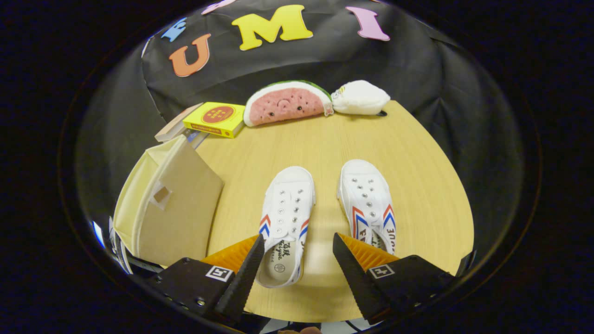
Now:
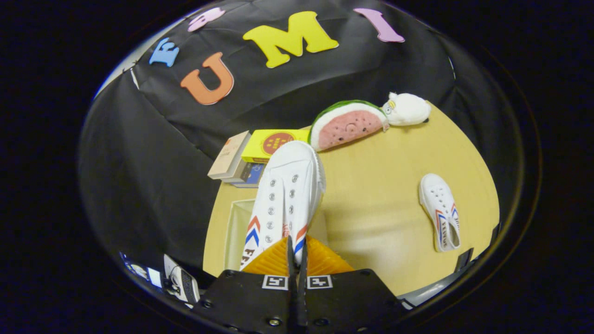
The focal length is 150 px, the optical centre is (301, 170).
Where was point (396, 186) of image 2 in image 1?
[308, 168]
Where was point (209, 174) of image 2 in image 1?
[156, 136]
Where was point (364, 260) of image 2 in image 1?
hidden
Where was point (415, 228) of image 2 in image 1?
[315, 229]
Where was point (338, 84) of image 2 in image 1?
[300, 71]
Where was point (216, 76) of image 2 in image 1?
[197, 53]
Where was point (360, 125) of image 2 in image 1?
[294, 102]
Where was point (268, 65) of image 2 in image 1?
[241, 47]
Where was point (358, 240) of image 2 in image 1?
[235, 222]
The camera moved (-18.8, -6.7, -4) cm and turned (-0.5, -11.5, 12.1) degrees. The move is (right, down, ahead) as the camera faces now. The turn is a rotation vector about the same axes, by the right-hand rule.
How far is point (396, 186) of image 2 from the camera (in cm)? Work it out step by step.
Same point in image 1: (308, 168)
Lens distortion: too large to triangulate
Depth: about 35.5 cm
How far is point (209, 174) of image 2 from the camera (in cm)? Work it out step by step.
Same point in image 1: (156, 136)
Lens distortion: too large to triangulate
Depth: about 59.1 cm
